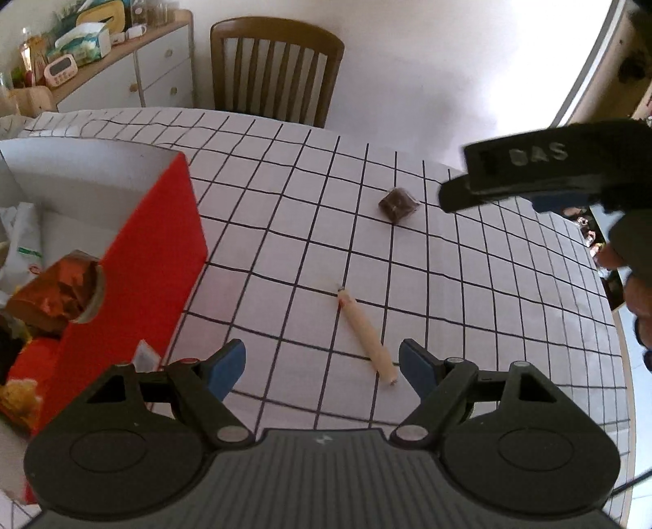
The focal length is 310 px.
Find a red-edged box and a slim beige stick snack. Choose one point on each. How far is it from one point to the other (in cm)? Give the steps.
Red-edged box: at (118, 202), depth ~ 19.8 cm
Slim beige stick snack: at (365, 333), depth ~ 21.7 cm
Offset in the image plane ~ 21.6 cm
Depth offset = 21.7 - 19.8 = 1.9 cm
Straight-line distance = sqrt(offset in the image plane**2 + depth offset**2) = sqrt(21.6**2 + 1.9**2) = 21.7 cm
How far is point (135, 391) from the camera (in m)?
0.067
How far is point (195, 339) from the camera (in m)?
0.199
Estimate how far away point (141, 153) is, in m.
0.157
